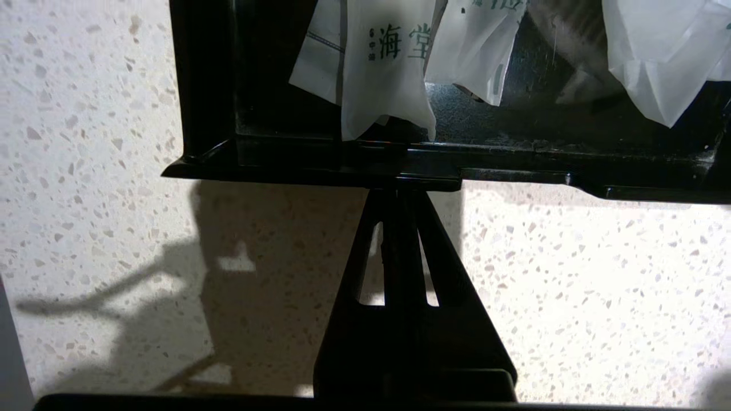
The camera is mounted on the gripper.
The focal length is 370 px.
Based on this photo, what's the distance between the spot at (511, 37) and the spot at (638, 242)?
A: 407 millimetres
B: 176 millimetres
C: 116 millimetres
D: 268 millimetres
C: 116 millimetres
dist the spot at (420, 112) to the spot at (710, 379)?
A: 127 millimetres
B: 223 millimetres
B: 223 millimetres
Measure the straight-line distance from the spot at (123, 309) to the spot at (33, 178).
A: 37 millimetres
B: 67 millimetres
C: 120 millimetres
B: 67 millimetres
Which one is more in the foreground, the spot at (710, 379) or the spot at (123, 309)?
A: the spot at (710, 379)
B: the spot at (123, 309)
B: the spot at (123, 309)
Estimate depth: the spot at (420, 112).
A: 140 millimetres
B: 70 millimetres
A: 140 millimetres
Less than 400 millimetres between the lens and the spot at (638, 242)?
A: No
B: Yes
B: Yes
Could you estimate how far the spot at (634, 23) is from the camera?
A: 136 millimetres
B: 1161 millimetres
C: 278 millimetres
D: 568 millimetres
A: 136 millimetres
